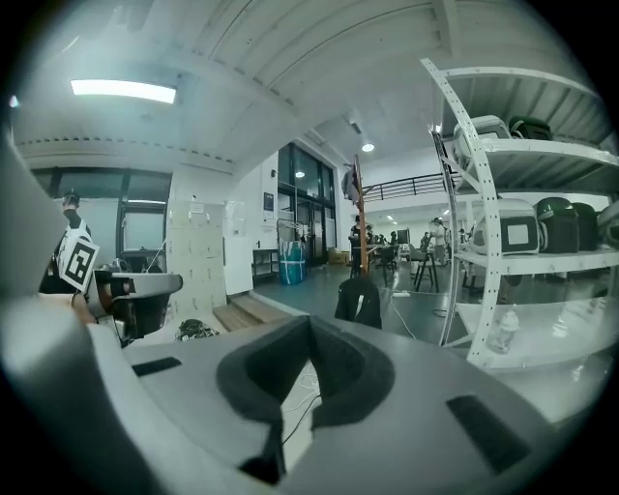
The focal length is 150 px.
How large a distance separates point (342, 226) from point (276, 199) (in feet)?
11.732

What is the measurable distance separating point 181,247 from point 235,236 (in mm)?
941

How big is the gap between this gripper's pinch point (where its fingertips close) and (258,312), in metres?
2.050

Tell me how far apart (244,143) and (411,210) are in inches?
252.79

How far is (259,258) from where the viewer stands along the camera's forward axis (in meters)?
3.160

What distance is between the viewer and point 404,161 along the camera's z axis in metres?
5.145

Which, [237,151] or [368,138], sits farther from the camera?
[368,138]

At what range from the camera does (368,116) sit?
3.541 metres

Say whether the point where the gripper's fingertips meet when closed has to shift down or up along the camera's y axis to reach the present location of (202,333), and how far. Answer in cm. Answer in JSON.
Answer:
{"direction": "down", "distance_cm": 96.3}

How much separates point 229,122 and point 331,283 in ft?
10.732

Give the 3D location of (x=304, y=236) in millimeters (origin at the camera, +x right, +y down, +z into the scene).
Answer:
(-159, -280, 4605)

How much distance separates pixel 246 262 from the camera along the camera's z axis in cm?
254.3

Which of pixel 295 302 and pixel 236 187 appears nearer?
pixel 295 302

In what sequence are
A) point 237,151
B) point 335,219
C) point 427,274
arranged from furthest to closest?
point 335,219 → point 427,274 → point 237,151

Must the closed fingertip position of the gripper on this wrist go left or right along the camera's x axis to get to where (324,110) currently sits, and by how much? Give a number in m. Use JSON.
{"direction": "right", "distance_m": 0.185}

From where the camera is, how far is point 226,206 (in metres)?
2.414

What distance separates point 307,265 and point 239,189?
307.2 cm

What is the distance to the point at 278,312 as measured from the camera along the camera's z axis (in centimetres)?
183.7

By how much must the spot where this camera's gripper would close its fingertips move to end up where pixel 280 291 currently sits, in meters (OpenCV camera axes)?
(-0.511, 0.771, 2.385)

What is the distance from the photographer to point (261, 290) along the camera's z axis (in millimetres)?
2540

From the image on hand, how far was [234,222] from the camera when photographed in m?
2.524

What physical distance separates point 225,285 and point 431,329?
2.839 meters

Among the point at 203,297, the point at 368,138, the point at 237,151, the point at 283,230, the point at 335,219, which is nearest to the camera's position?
the point at 203,297

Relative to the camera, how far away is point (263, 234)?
3322 millimetres

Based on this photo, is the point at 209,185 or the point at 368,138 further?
the point at 368,138

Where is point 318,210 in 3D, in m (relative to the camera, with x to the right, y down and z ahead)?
(0.369, -1.360, 5.562)

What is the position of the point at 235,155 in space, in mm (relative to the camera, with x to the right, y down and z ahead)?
(-1415, -1732, 2365)
